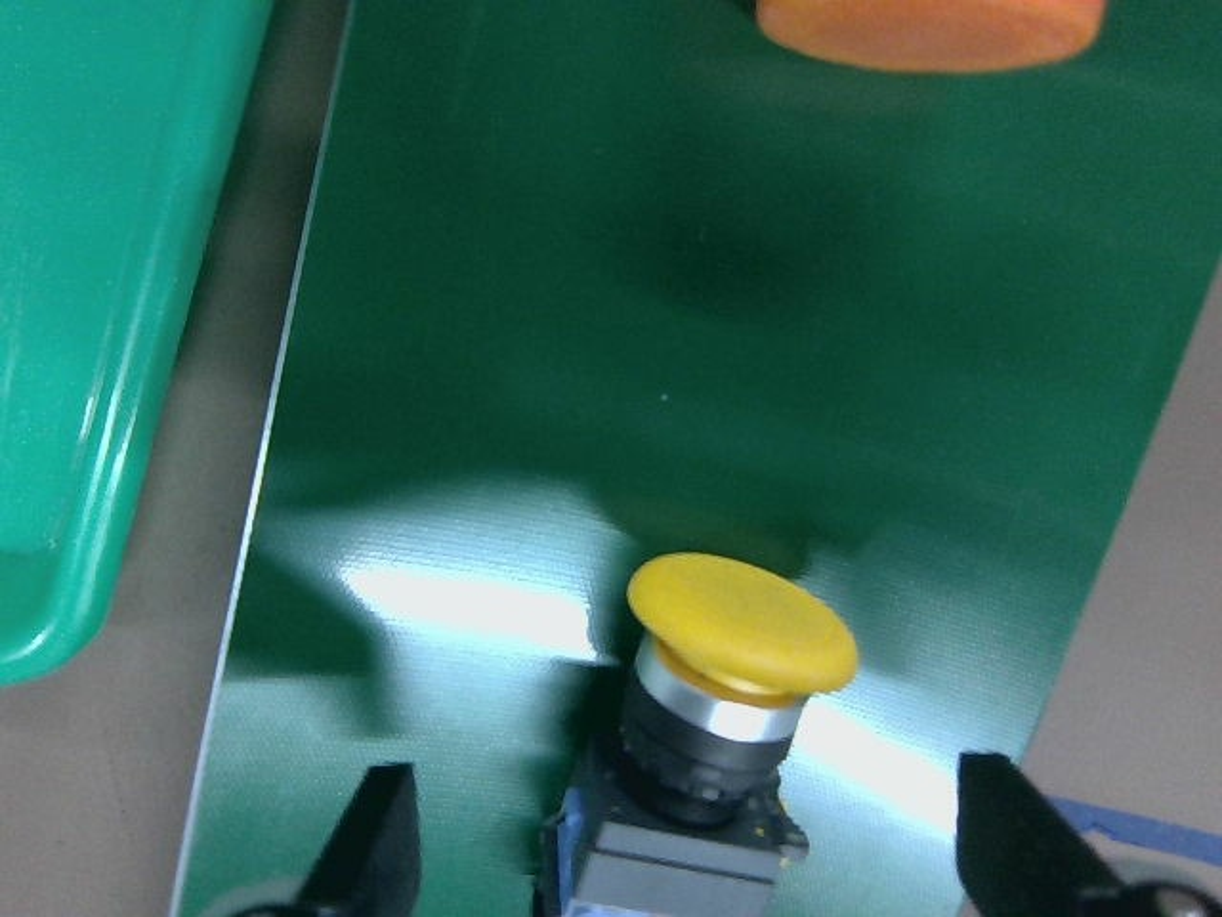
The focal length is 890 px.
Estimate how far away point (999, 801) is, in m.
0.129
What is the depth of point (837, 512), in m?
0.157
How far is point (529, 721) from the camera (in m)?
0.160
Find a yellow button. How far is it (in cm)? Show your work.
Location: (749, 629)
Edge pixels: (632, 578), (852, 676)
Size in pixels = sqrt((852 - 632)^2 + (676 - 578)^2) = 241 px
Actual size: about 3.8 cm
Depth = focal length * actual size / size in pixels = 890 * 3.8 / 241 = 14.0 cm
